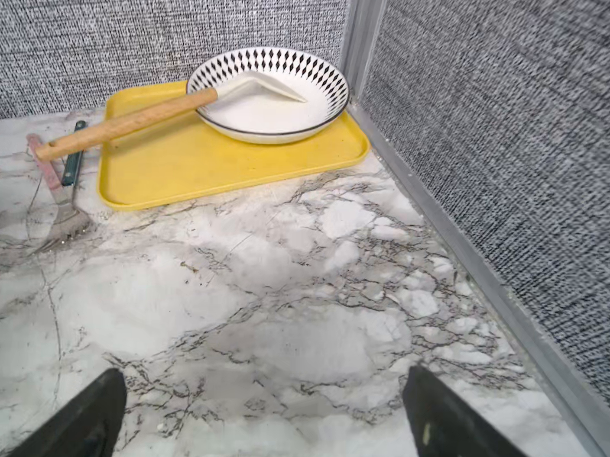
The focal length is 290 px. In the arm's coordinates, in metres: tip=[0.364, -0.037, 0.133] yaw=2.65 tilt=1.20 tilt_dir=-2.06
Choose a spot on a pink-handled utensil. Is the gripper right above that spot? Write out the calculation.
Pink-handled utensil: pixel (47, 172)
Spot straight below the gripper: (266, 443)
Offset right in the picture ≈ -0.242 m
Offset up in the picture ≈ 0.224 m
Picture right, in the arm's axes = (cos(yaw), sin(yaw)) = (cos(2.65), sin(2.65)) = (-0.882, 0.472)
Picture up, in the arm's axes = (-sin(yaw), cos(yaw)) = (-0.472, -0.882)
Move = offset right × picture right + offset up × picture up = -0.242 × (-0.882, 0.472) + 0.224 × (-0.472, -0.882) = (0.108, -0.312) m
New position = tip + move = (0.364, -0.037) + (0.108, -0.312) = (0.472, -0.349) m
Length of the move = √(0.108² + (-0.312)²) = 0.330 m
Lined up (within 0.02 m)? 0.330 ≥ 0.02, so no
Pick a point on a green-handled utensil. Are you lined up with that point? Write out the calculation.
Green-handled utensil: pixel (72, 168)
Spot straight below the gripper: (266, 443)
Offset right in the picture ≈ -0.219 m
Offset up in the picture ≈ 0.232 m
Picture right, in the arm's axes = (cos(yaw), sin(yaw)) = (cos(2.65), sin(2.65)) = (-0.882, 0.472)
Picture up, in the arm's axes = (-sin(yaw), cos(yaw)) = (-0.472, -0.882)
Move = offset right × picture right + offset up × picture up = -0.219 × (-0.882, 0.472) + 0.232 × (-0.472, -0.882) = (0.084, -0.308) m
New position = tip + move = (0.364, -0.037) + (0.084, -0.308) = (0.448, -0.345) m
Length of the move = √(0.084² + (-0.308)²) = 0.319 m
Lined up (within 0.02 m)? 0.319 ≥ 0.02, so no
